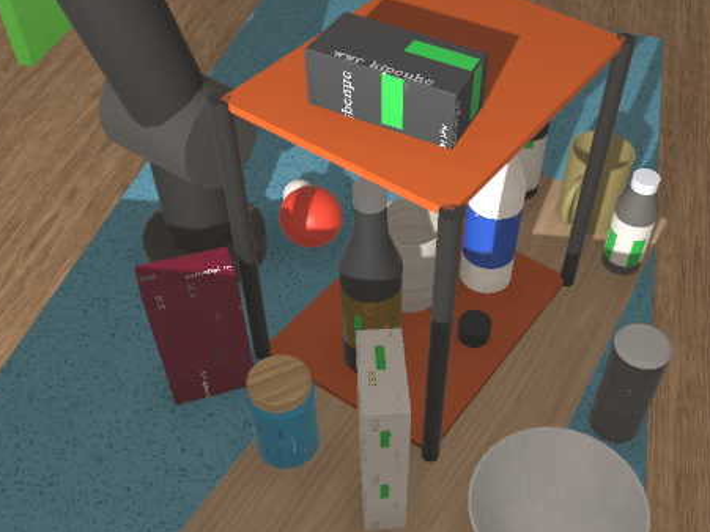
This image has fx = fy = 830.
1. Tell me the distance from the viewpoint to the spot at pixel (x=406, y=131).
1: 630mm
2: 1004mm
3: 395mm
1
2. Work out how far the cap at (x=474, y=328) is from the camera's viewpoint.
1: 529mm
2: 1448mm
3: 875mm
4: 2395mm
3
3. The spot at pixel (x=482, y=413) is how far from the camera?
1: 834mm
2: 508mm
1
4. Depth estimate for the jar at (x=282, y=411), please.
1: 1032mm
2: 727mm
2
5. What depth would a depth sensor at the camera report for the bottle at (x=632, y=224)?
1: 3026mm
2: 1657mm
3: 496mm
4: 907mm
4
